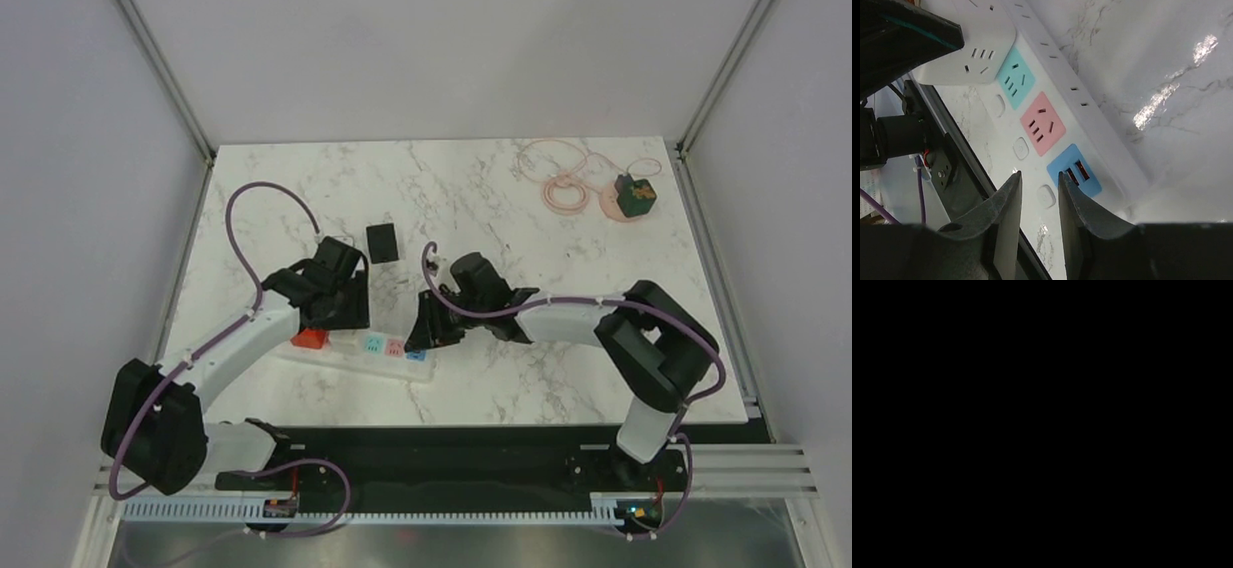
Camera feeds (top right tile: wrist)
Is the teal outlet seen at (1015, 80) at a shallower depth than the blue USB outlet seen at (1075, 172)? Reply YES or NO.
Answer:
NO.
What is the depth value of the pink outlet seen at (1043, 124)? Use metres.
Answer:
Approximately 0.170 m.
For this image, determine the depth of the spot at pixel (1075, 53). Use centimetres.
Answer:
Approximately 18.0 cm.
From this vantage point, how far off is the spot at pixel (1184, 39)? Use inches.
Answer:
Approximately 5.1 in.
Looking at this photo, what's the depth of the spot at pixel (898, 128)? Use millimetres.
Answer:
Approximately 355 mm.
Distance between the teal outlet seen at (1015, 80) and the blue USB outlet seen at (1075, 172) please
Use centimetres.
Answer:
Approximately 8.0 cm.
